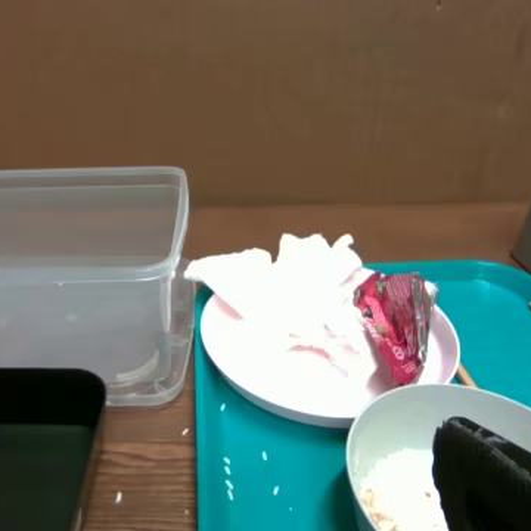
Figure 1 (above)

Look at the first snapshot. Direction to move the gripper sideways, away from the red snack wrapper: left.
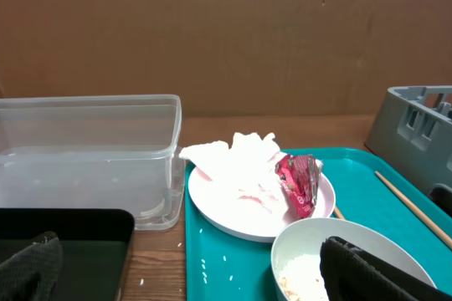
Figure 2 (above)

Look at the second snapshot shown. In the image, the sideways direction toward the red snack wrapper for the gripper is right.
